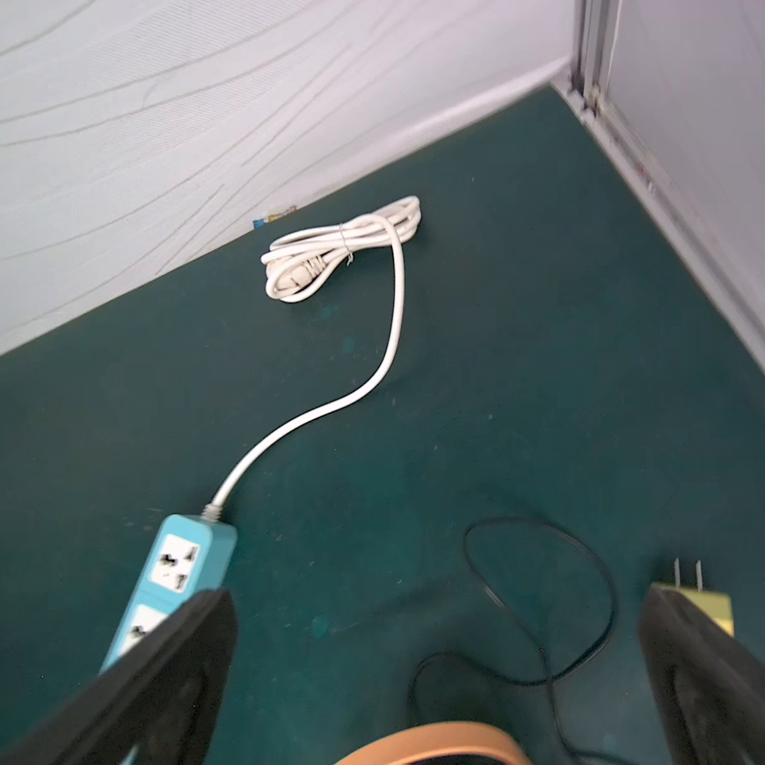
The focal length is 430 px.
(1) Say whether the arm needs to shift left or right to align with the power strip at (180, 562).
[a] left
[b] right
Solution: a
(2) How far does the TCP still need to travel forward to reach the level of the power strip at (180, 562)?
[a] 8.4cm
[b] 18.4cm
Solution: b
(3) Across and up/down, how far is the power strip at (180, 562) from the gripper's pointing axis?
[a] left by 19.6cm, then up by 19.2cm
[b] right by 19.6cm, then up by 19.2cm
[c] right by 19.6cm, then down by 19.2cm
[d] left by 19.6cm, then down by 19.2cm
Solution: d
